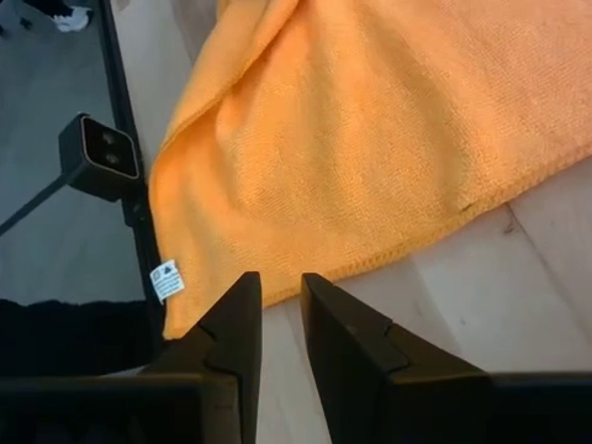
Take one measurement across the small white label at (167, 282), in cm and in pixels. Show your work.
Real span ≈ 2.1 cm
Edges: (160, 265), (172, 294)
Span in the image = √((172 - 160)² + (294 - 265)²) = 31 px
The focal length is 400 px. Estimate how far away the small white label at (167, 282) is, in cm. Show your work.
Depth = focal length · real span / span in the image = 400 · 2.1 / 31 = 27.1 cm
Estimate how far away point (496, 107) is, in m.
0.181
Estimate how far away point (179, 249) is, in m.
0.258
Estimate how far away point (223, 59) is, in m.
0.258
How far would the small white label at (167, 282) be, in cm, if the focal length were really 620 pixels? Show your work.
Depth = focal length · real span / span in the image = 620 · 2.1 / 31 = 42.0 cm
